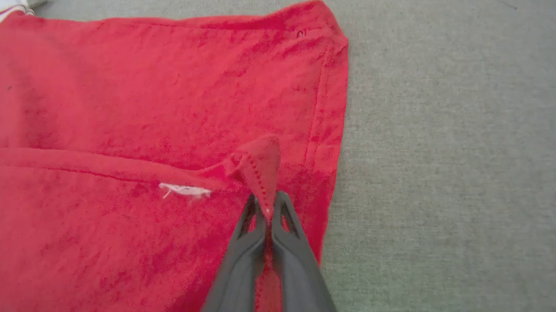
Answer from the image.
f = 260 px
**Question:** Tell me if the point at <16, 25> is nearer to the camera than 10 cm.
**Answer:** No

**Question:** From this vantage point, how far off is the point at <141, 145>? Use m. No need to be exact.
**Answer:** About 0.16 m.

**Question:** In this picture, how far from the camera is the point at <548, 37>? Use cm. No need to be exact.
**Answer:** Approximately 19 cm.

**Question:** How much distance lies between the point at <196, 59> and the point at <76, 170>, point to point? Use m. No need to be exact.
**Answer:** Around 0.11 m.

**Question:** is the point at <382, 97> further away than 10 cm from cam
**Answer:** Yes

